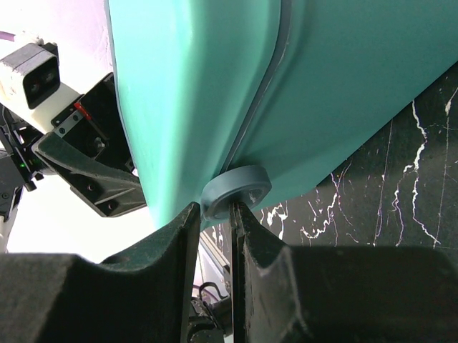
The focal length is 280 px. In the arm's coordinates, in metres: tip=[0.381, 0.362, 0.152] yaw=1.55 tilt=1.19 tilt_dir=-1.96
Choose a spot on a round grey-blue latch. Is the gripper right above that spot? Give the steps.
Round grey-blue latch: pixel (247, 185)
Spot straight below the gripper: (220, 204)
Gap right in the image ≈ 0.012 m
Gap up in the image ≈ 0.016 m
Image right, in the arm's axes = (cos(yaw), sin(yaw)) = (cos(1.55), sin(1.55)) = (0.021, 1.000)
Image up, in the arm's axes = (-sin(yaw), cos(yaw)) = (-1.000, 0.021)
Move = gap right × image right + gap up × image up = 0.012 × (0.021, 1.000) + 0.016 × (-1.000, 0.021) = (-0.016, 0.012) m
Target = tip + move = (0.381, 0.362) + (-0.016, 0.012) = (0.365, 0.374) m
Distance to move = √((-0.016)² + 0.012²) = 0.02000 m
Lined up (within 0.02 m)? 0.02000 ≥ 0.02, so no
